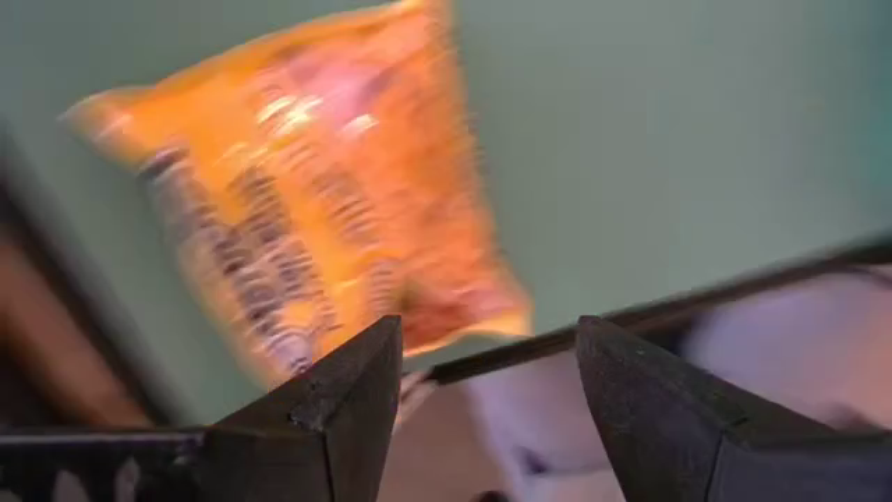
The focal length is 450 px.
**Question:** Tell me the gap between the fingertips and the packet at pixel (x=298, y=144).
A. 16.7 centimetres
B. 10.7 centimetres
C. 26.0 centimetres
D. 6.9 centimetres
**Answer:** B. 10.7 centimetres

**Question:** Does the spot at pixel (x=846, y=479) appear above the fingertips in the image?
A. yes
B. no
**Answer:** B. no

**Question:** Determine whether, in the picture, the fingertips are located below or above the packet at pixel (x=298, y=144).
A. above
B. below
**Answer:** B. below

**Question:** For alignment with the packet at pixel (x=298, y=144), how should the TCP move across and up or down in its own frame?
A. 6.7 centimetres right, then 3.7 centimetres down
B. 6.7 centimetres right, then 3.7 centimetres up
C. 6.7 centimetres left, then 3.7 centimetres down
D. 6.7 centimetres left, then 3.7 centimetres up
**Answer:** D. 6.7 centimetres left, then 3.7 centimetres up

